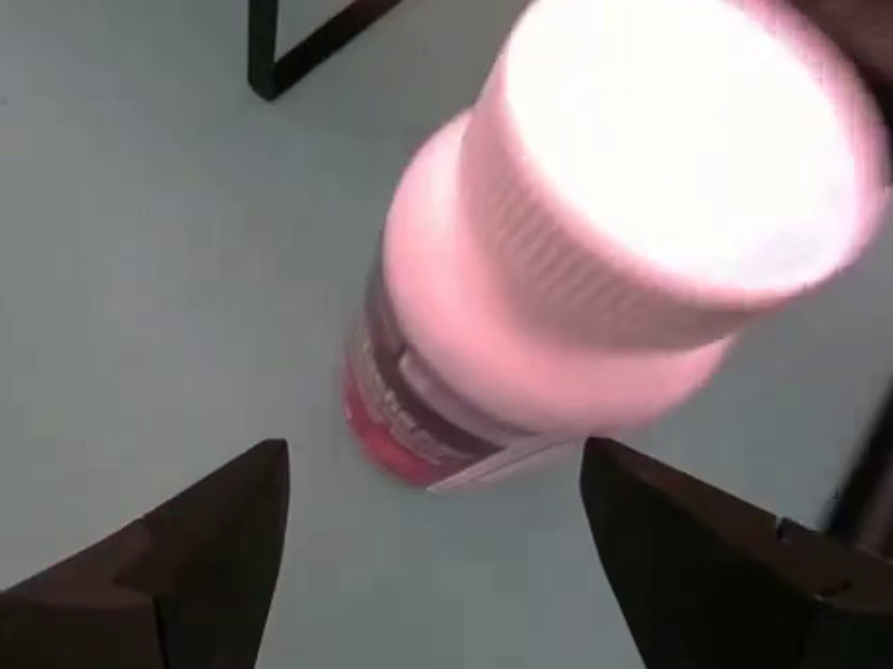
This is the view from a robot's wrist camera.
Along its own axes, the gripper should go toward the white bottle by 2.3 cm right and 4.7 cm up.
